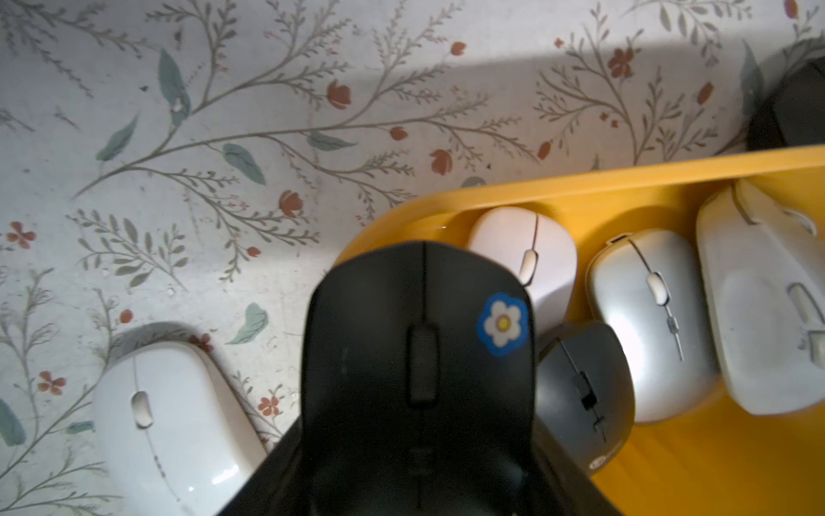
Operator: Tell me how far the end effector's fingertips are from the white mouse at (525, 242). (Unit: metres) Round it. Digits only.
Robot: 0.07
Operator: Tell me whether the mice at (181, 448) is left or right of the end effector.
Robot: left
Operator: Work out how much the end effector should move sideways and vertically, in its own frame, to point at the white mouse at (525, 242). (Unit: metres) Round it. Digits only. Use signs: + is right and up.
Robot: (0.05, 0.04)
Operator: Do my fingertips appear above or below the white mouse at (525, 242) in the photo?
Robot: Below.
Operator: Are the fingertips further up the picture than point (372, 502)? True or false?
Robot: True.
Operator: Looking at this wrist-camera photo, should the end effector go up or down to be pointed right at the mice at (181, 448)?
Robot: down
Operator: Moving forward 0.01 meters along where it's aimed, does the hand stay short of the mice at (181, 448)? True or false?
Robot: True.
